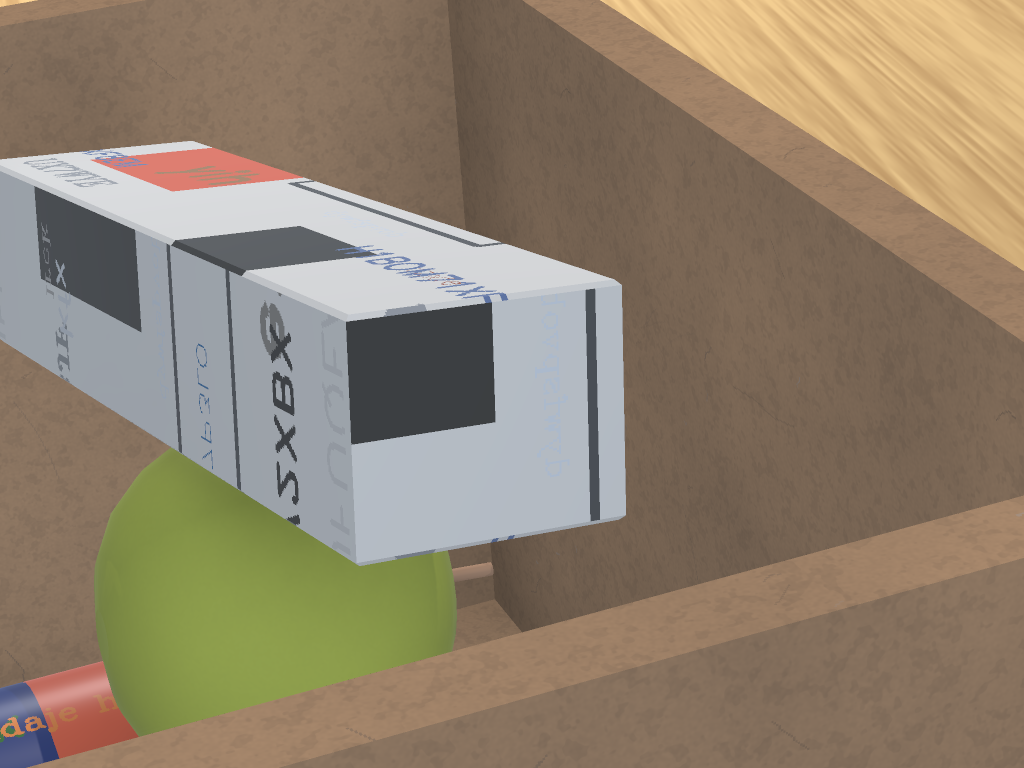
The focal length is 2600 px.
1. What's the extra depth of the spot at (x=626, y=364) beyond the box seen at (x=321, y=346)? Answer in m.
I'd say 0.146m.
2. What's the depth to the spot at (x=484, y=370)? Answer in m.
Depth: 0.381m.
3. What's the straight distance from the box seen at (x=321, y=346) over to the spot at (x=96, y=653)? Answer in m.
Somewhere around 0.249m.
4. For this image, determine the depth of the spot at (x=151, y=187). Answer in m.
Approximately 0.486m.
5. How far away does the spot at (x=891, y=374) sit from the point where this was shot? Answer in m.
0.416m or so.
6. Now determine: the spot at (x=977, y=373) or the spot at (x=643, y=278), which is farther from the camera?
The spot at (x=643, y=278) is farther.
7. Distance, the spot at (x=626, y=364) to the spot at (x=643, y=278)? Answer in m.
About 0.025m apart.
